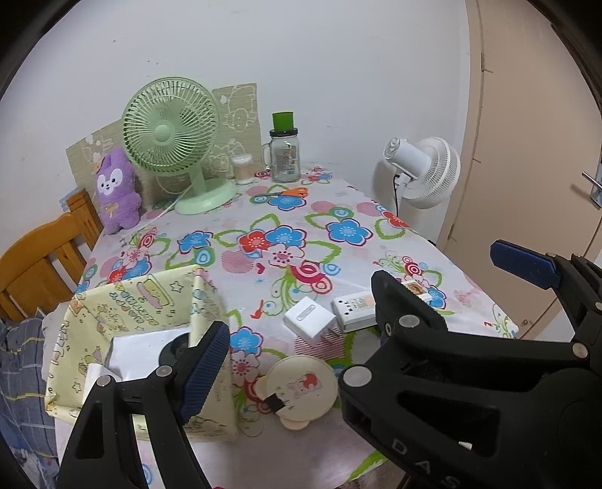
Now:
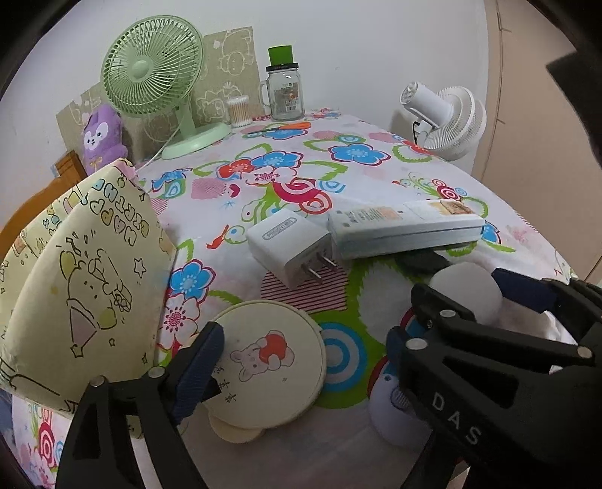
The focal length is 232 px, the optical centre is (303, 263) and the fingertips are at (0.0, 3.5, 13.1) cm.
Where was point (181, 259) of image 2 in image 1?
[233, 325]
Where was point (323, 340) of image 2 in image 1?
[334, 374]
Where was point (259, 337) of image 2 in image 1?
[301, 375]
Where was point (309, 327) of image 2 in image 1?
[327, 369]
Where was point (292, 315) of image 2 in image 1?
[318, 363]
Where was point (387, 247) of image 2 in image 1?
[369, 323]
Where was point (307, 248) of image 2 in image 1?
[324, 327]
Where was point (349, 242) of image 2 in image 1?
[348, 324]
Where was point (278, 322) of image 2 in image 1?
[311, 367]
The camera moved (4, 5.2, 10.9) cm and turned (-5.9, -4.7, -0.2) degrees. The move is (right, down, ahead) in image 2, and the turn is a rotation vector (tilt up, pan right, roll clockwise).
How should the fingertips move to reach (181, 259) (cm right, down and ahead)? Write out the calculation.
Match in image 1: (233, 325)
Lens distortion: too large to triangulate
Depth by eye ≈ 17.9 cm
Right of the camera ≈ -10.4 cm
Down from the camera ≈ -0.3 cm
From the fingertips = (right, down, depth) − fingertips = (-10.4, -0.3, 17.9) − (0.0, 3.5, 13.1) = (-10.4, -3.8, 4.8) cm
Between the fingers? no
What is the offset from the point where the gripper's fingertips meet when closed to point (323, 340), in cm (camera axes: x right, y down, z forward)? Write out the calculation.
Match in image 1: (334, 374)
Lens distortion: too large to triangulate
Depth by eye ≈ 11.4 cm
Right of the camera ≈ 1.0 cm
Down from the camera ≈ 4.0 cm
From the fingertips = (right, down, depth) − fingertips = (1.0, 4.0, 11.4) − (0.0, 3.5, 13.1) = (1.0, 0.5, -1.7) cm
Between the fingers? yes
